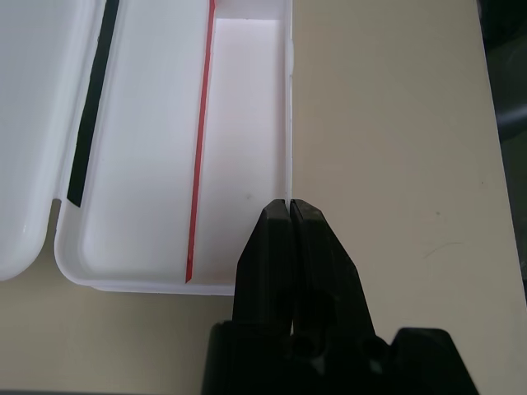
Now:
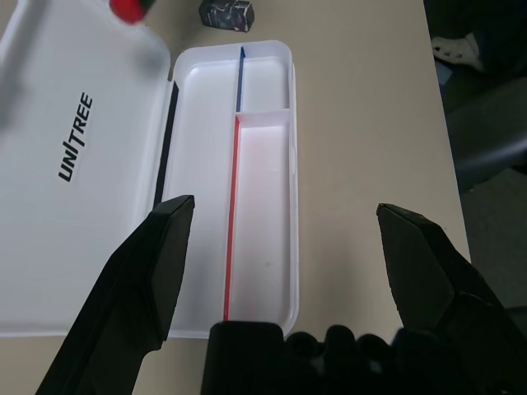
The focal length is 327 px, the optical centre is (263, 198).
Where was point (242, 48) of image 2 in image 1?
out of view
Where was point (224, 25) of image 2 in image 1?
out of view
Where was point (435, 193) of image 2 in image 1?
[465, 141]
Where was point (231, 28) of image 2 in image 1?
out of view
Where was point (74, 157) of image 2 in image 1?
out of view
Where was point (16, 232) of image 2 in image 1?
out of view
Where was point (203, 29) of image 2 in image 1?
out of view
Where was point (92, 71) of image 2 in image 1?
out of view
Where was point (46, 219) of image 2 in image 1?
out of view
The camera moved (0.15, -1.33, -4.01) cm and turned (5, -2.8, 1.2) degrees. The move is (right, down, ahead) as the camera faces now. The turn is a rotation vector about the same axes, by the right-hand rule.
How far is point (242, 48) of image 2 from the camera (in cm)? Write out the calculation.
In image 1: out of view, so can't triangulate
Depth by eye ≈ 23.6 cm
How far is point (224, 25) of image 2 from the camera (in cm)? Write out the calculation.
In image 1: out of view, so can't triangulate
Depth by eye ≈ 26.3 cm
